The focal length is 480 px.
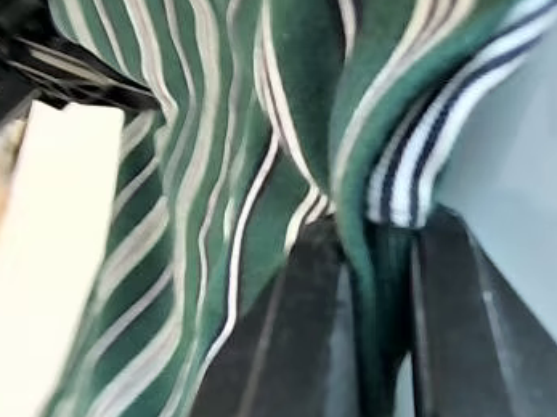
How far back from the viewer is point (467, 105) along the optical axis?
0.069 metres

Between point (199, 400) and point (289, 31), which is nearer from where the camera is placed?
point (199, 400)

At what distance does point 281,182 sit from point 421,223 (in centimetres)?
4.7

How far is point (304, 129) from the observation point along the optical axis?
89mm

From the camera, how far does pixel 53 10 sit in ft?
0.689

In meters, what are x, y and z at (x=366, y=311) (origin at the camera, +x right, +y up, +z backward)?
(0.013, -0.015, -0.071)

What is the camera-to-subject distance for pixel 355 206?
72mm

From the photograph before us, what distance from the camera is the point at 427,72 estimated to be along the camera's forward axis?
67 millimetres

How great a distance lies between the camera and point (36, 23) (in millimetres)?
237

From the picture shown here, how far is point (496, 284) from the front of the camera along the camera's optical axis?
63mm

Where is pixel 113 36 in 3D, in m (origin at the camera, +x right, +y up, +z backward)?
(-0.063, 0.067, -0.198)

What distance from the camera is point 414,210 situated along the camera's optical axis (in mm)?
70

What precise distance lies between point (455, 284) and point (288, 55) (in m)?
0.052

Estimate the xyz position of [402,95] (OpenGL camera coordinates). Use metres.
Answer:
(0.018, 0.016, -0.068)

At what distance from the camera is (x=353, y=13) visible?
81 mm

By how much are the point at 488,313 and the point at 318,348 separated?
0.022 metres

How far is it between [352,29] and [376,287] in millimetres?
44
